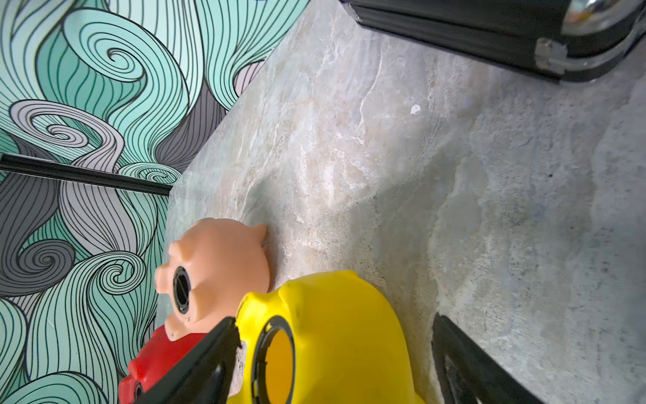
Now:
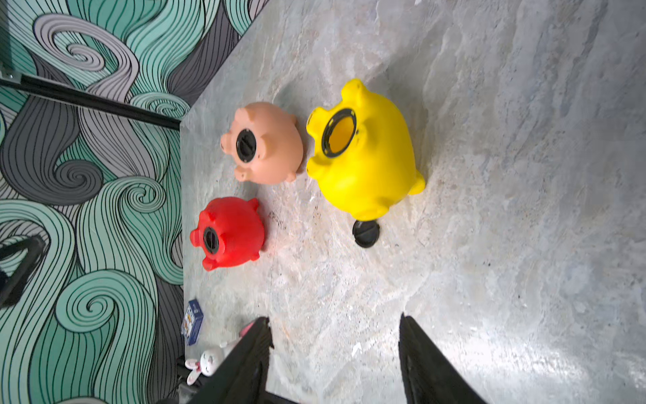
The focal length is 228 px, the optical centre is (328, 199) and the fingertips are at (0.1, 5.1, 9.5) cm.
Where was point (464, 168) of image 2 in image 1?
out of view
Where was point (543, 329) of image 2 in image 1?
out of view
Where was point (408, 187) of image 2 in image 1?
out of view
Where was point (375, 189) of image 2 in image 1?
out of view
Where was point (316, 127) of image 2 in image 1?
[248, 328]
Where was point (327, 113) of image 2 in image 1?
[264, 311]
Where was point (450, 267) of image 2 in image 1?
out of view
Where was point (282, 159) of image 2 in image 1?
[230, 309]
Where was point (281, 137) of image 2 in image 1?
[229, 279]
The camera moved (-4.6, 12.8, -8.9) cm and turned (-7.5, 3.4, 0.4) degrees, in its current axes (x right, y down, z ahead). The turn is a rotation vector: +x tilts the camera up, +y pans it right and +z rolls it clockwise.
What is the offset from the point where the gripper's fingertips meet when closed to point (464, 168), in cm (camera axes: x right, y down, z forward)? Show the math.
Match in image 1: out of view, so can't triangulate
Estimated depth ≈ 22.9 cm
Right of the camera ≈ 13.7 cm
Down from the camera ≈ -2.9 cm
From the fingertips = (right, down, depth) - fingertips = (13.7, -2.9, 22.9) - (0.1, 5.1, 9.5) = (13.6, -8.0, 13.4) cm
If I closed now, would that point be between the fingertips? no
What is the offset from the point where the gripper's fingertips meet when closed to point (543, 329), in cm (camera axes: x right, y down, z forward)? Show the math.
Match in image 1: out of view, so can't triangulate
Estimated depth ≈ 19.0 cm
Right of the camera ≈ 18.0 cm
Down from the camera ≈ 10.2 cm
From the fingertips = (right, down, depth) - fingertips = (18.0, 10.2, 19.0) - (0.1, 5.1, 9.5) = (17.9, 5.1, 9.5) cm
If I closed now, would that point be between the fingertips? no
